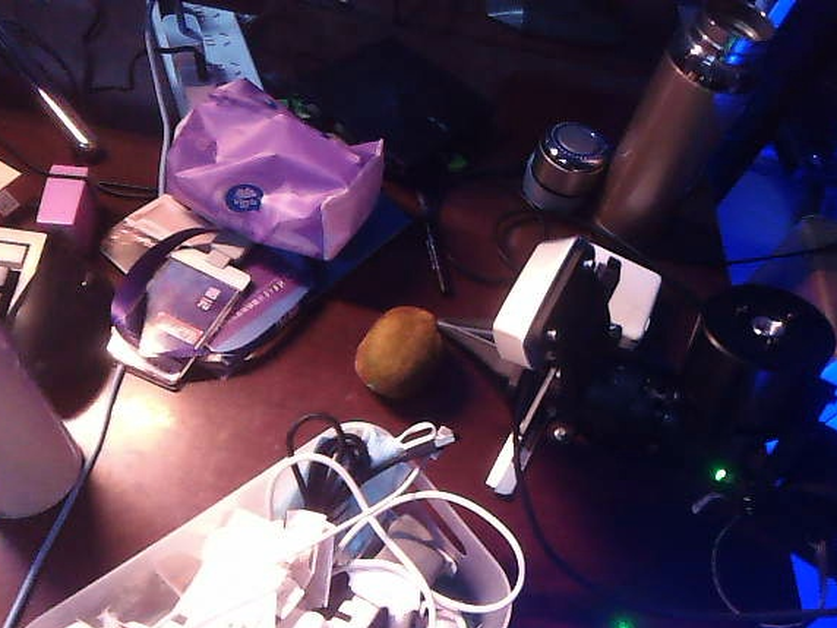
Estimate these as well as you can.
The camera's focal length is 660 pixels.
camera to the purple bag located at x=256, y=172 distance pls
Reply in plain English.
48.5 cm or so.

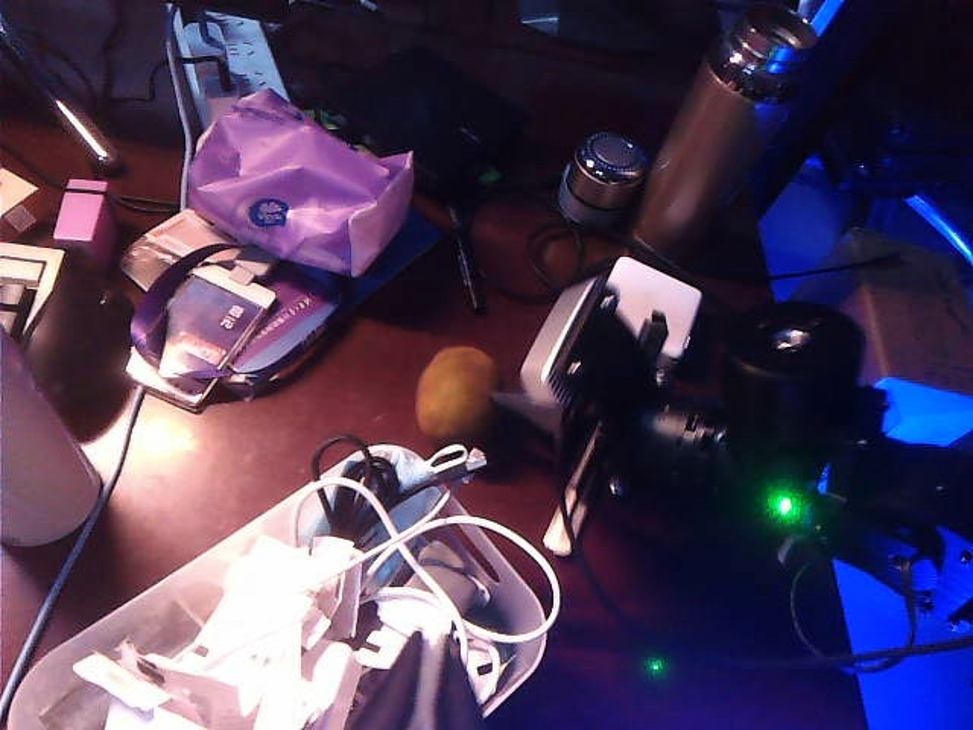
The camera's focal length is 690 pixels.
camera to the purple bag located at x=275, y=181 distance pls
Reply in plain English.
48.5 cm or so.

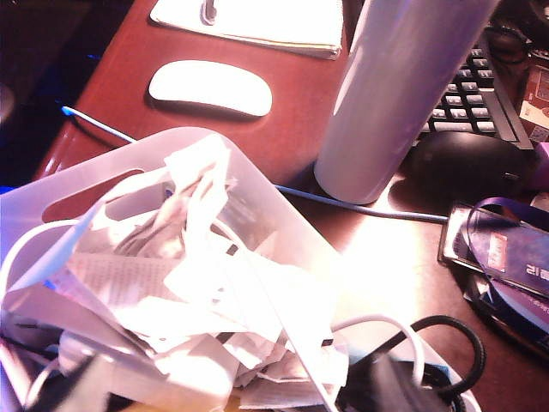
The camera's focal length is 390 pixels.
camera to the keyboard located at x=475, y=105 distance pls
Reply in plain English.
37.5 cm or so.

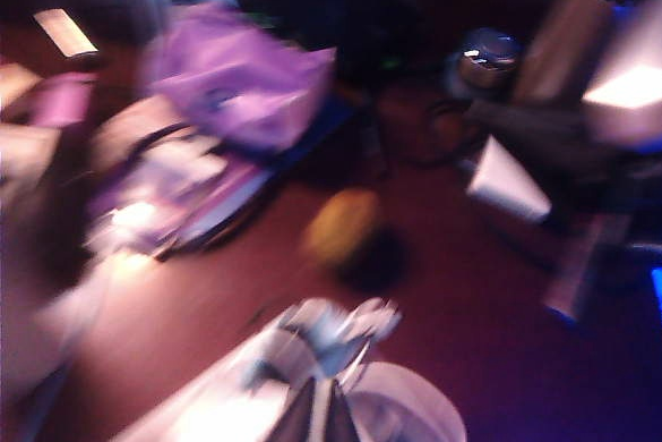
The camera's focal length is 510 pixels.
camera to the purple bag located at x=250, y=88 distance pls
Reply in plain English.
45.2 cm or so.

